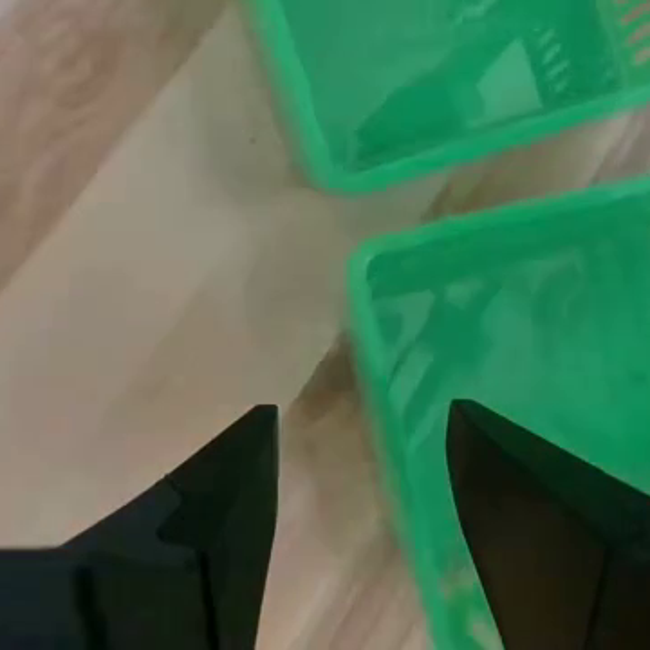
> How far forward along the tool axis does the green basket located at (643, 313) sit relative to the gripper's fingertips, in mm? Number only.
113
> Relative to where the hand is now, is the green basket located at (643, 313) left or right?
right
